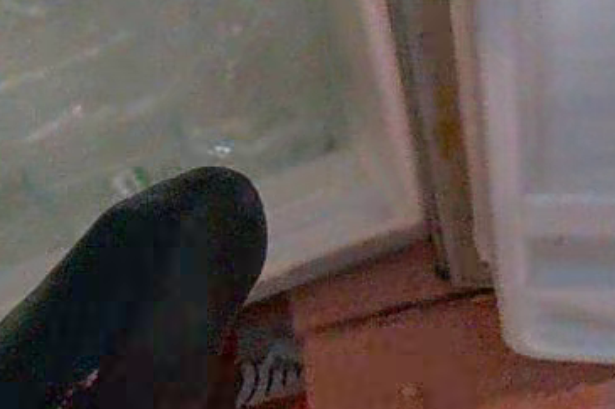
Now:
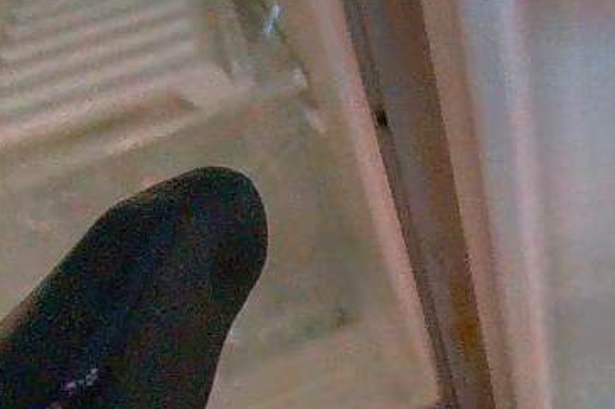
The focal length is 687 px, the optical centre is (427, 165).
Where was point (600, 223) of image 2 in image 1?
[588, 13]
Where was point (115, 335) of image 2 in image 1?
on the gripper
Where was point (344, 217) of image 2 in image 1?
[335, 37]
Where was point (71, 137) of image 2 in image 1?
out of view
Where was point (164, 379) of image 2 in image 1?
on the gripper
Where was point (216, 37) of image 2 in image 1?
out of view
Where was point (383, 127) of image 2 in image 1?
out of view
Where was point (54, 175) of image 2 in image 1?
out of view
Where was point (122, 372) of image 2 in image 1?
on the gripper
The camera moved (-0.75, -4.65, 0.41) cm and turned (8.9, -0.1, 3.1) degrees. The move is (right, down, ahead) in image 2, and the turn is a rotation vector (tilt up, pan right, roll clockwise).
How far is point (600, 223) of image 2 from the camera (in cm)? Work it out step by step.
Match in image 1: (588, 13)
Lens distortion: small
Corrected for the turn = (588, 13) rotated by (-8.9, 0.1, -3.1) degrees = (580, 114)
Shift in y = 114 − 223 = -109 px
Pixels from centre = 114 − 165 = -51 px
Depth = (focal length × move down − pixels from centre × move ahead) ÷ shift = (687 × (-4.65) − (-51) × 0.41) ÷ (-109) = (-3194.55 − (-20.91)) ÷ (-109) = -3173.64 ÷ (-109) = 29.1 cm
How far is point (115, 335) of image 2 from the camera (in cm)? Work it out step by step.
Match in image 1: it moves with the camera, so can't triangulate
Estimated depth ≈ 6.2 cm
